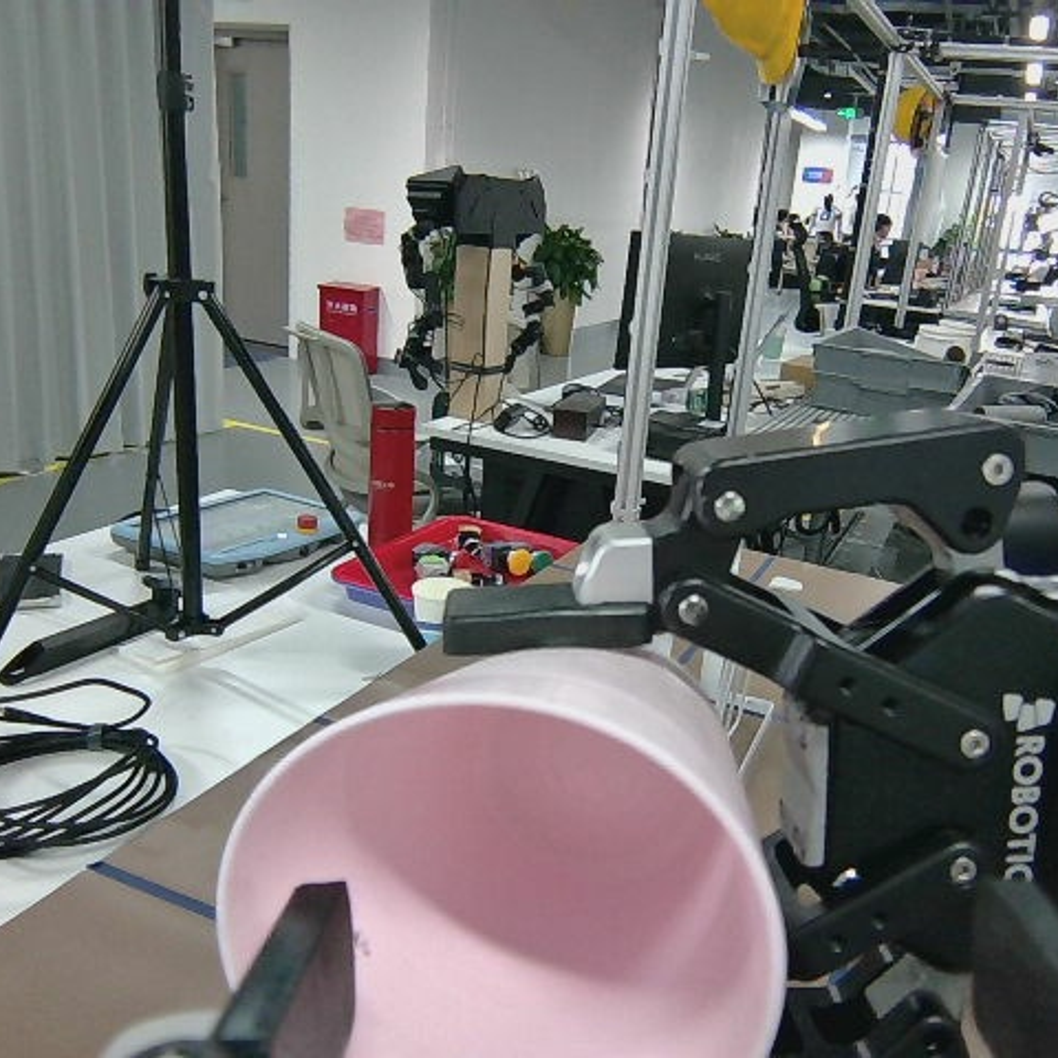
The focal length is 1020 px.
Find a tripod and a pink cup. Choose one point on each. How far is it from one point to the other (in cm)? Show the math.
Tripod: at (175, 611), depth ≈ 120.5 cm
Pink cup: at (532, 821), depth ≈ 20.7 cm
Difference across the image ≈ 48.2 cm
Depth difference = 120.5 - 20.7 = 99.8 cm
Total distance = sqrt(difference across the image^2 + depth difference^2) = sqrt(48.2^2 + 99.8^2) = 110.8 cm
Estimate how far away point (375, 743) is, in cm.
18.4
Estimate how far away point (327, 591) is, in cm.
136.0
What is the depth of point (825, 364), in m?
2.45
